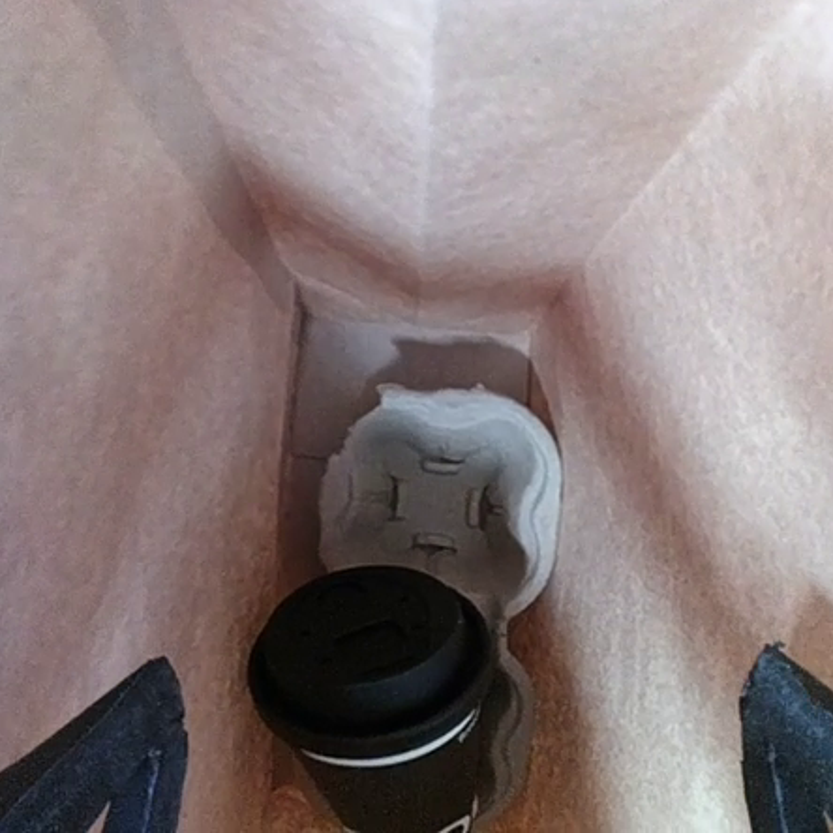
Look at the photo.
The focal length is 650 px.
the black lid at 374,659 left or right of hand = left
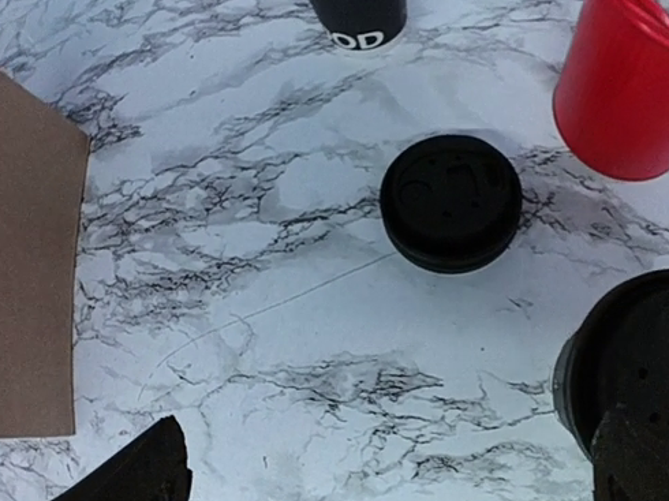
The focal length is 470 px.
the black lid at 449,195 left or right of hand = right
